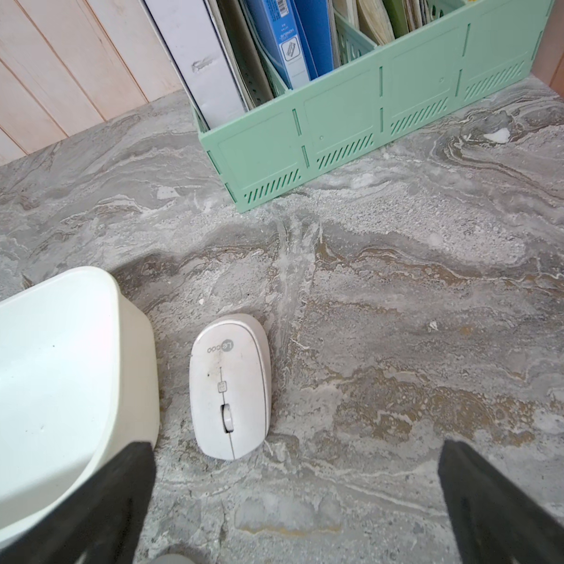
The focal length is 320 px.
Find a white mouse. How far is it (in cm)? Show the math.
Location: (231, 353)
Edges: (189, 387), (270, 387)
Apparent size = 270 − 189 = 81 px
Physical size ≈ 6.0 cm
Distance from the camera = focal length × physical size ÷ apparent size = 320 × 6.0 ÷ 81 = 23.7 cm
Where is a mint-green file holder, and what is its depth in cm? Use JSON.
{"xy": [403, 83], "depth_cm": 28.4}
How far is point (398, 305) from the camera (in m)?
0.247
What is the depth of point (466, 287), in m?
0.240
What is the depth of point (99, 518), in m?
0.070
